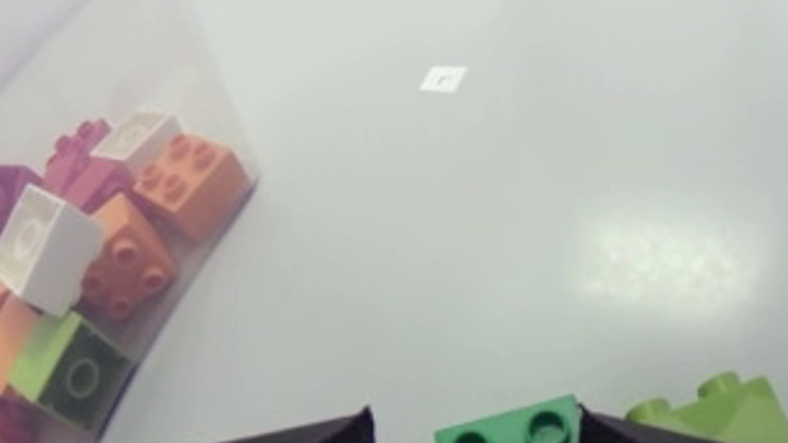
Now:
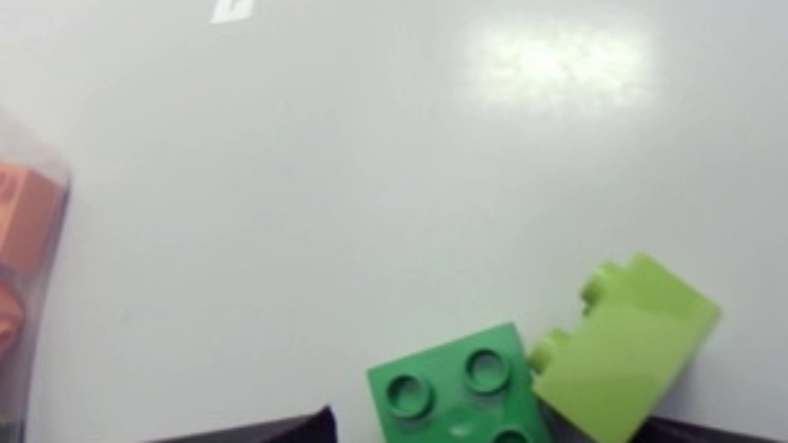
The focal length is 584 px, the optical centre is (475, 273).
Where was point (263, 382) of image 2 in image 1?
[402, 379]
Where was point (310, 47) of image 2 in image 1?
[503, 126]
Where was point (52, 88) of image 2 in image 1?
[253, 110]
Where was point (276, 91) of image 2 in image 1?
[469, 153]
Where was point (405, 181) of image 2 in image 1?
[571, 240]
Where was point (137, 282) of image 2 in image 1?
[301, 275]
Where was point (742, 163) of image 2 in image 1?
out of view
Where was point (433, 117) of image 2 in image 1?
[603, 196]
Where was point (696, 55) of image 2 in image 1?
out of view
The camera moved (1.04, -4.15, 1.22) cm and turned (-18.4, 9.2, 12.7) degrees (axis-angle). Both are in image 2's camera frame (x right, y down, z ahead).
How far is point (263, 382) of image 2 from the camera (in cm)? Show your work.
Match in image 1: (402, 379)
Lens distortion: too large to triangulate
Depth by eye ≈ 13.8 cm
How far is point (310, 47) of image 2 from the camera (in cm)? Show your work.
Match in image 1: (503, 126)
Lens distortion: too large to triangulate
Depth by eye ≈ 15.8 cm
